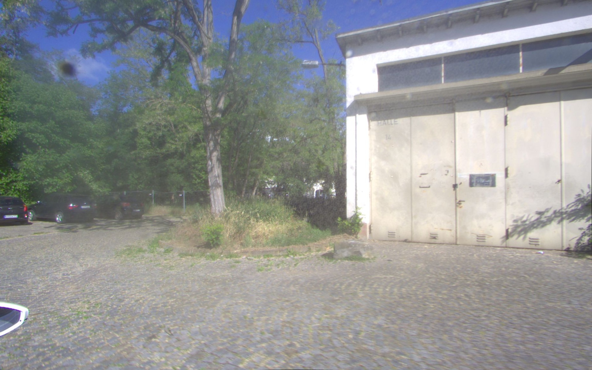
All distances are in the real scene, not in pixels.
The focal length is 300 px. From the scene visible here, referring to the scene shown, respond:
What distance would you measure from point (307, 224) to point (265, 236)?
1.69m

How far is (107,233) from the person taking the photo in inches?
491

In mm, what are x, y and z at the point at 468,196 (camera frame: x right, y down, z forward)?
(4336, 135, 7630)

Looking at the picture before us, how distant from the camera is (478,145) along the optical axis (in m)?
7.55

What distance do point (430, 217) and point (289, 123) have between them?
17.8 feet

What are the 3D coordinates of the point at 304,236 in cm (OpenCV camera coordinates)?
(23, 126, 860)

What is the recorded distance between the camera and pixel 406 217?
821cm

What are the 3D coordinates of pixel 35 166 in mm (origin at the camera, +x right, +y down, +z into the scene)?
(-17850, -1617, 20718)

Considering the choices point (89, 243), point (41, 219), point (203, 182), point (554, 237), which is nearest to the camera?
point (554, 237)

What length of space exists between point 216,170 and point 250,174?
23861 millimetres

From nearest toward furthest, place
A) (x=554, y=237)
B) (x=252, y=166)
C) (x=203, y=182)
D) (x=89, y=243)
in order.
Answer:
(x=554, y=237) → (x=89, y=243) → (x=203, y=182) → (x=252, y=166)

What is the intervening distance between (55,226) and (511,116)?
19208 mm

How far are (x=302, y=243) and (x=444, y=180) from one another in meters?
4.01

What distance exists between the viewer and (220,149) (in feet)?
34.2

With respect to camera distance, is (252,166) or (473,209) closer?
(473,209)

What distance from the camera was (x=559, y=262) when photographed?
5944 millimetres

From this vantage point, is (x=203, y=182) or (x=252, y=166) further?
(x=252, y=166)

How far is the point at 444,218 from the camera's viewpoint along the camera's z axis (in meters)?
7.83

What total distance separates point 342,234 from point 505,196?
4.15 meters

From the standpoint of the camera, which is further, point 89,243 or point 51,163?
point 51,163

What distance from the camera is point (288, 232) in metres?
9.36

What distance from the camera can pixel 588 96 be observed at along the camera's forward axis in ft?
22.1

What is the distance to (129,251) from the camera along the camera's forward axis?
869 centimetres
